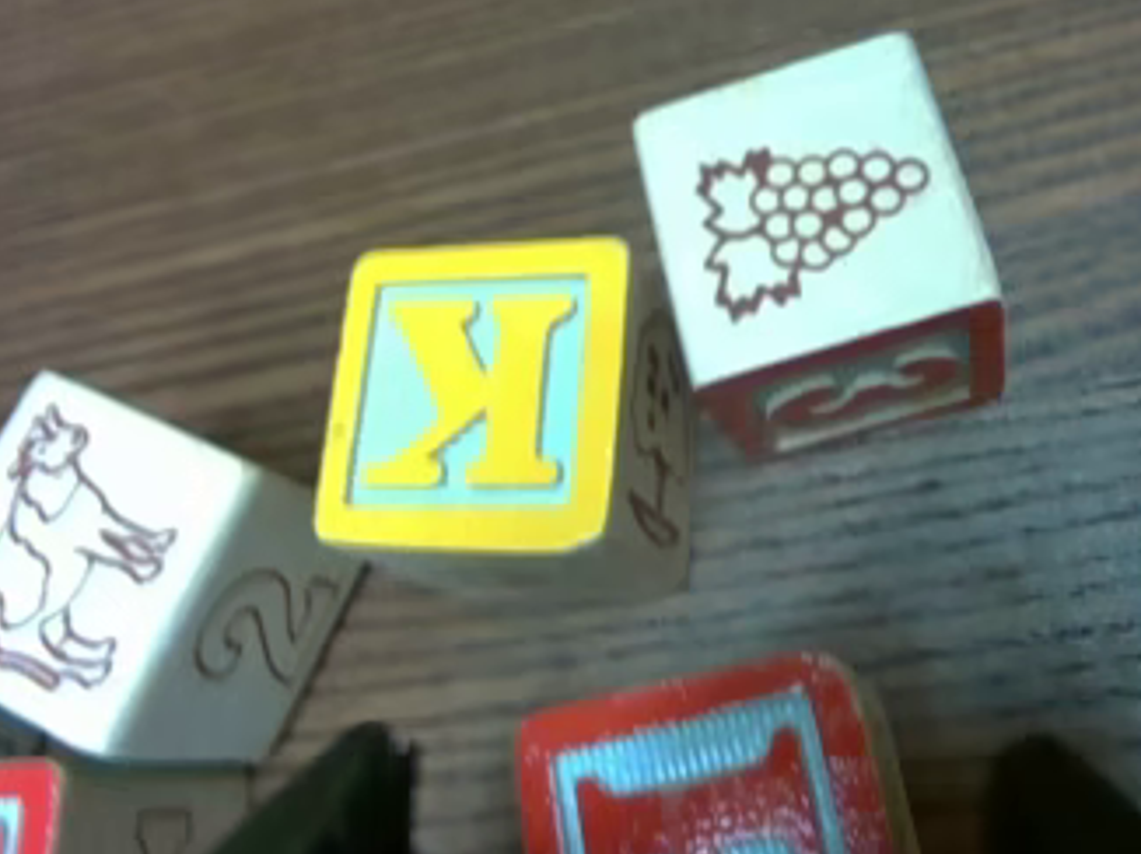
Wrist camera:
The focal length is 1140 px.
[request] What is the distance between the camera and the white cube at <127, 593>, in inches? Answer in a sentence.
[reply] Looking through the camera, the white cube at <127, 593> is about 4.3 inches away.
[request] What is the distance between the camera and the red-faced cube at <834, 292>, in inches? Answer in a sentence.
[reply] Looking through the camera, the red-faced cube at <834, 292> is about 4.1 inches away.
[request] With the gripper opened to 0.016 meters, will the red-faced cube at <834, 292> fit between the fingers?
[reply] no
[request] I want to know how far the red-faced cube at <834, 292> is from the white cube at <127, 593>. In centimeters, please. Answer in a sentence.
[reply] The distance from the red-faced cube at <834, 292> to the white cube at <127, 593> is 7.4 centimeters.
